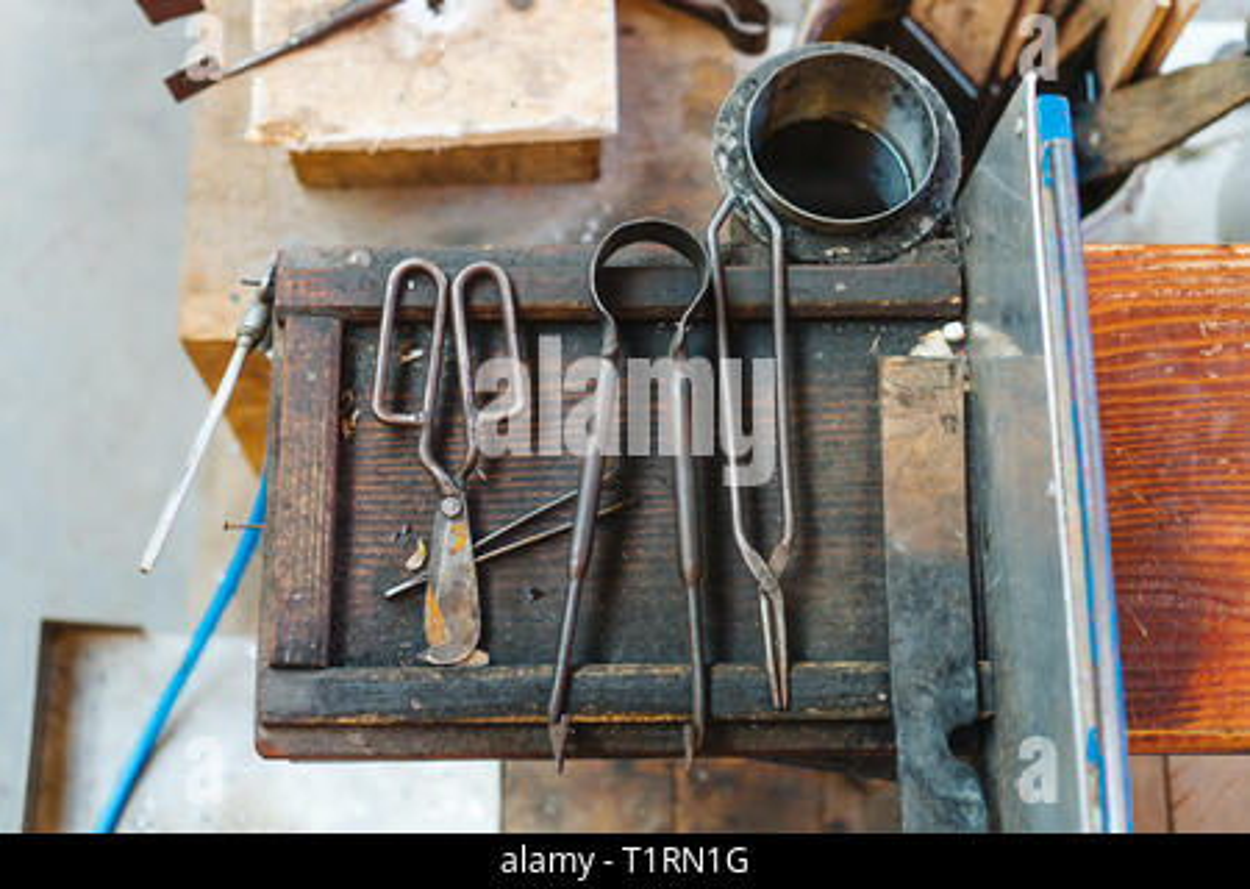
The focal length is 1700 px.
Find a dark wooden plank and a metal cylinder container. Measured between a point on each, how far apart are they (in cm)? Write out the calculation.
Dark wooden plank: pixel (634, 287), depth: about 98.1 cm
Metal cylinder container: pixel (840, 151), depth: about 105.6 cm
Difference in the image plane: about 15.8 cm
Depth difference = 105.6 - 98.1 = 7.5 cm
Total distance = sqrt(difference in the image plane^2 + depth difference^2) = sqrt(15.8^2 + 7.5^2) = 17.5 cm
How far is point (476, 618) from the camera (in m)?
0.960
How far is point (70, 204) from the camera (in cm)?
157.8
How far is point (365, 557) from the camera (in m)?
0.975
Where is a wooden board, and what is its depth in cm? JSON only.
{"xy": [631, 570], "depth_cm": 97.2}
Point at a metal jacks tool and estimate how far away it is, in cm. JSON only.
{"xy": [598, 459], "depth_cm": 94.6}
